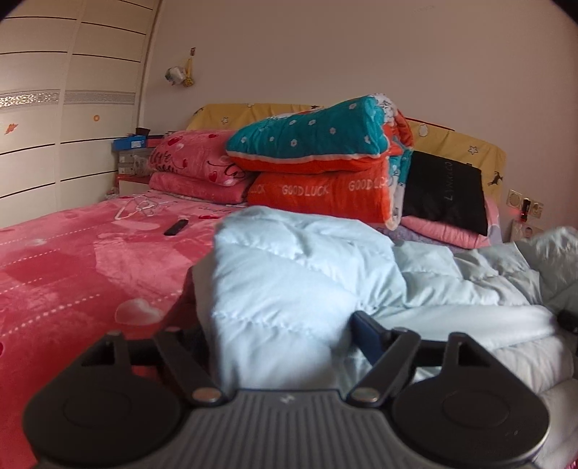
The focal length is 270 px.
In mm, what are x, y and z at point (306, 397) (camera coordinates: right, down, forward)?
(5, 36, 61)

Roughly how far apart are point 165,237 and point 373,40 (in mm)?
1470

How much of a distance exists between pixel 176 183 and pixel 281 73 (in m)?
0.927

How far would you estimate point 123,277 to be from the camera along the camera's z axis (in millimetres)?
484

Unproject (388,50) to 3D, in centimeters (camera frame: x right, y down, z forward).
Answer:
(55.7, -112.0, 108.9)

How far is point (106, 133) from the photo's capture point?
1692 millimetres

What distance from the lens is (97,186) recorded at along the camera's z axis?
1.768 meters

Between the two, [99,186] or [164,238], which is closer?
[164,238]

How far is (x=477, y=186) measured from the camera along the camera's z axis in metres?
0.897

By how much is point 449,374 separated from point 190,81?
216.1 centimetres

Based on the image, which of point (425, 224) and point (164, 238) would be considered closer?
point (164, 238)

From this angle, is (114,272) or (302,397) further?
(114,272)

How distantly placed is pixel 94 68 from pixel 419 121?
232.2 cm

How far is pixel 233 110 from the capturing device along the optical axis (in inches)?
59.69

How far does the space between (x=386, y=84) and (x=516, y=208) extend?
0.972 metres

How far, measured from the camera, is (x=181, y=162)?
45.50 inches

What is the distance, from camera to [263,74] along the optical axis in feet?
4.657

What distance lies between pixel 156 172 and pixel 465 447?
1.550m

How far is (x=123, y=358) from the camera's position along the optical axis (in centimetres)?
7.2

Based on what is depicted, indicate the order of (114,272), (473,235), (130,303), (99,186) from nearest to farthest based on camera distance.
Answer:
(130,303)
(114,272)
(473,235)
(99,186)

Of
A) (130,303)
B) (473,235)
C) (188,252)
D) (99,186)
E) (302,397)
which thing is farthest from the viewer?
(99,186)

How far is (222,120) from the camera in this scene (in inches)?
60.24

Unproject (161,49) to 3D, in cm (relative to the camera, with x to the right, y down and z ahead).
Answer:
(-109.0, -177.9, 163.5)
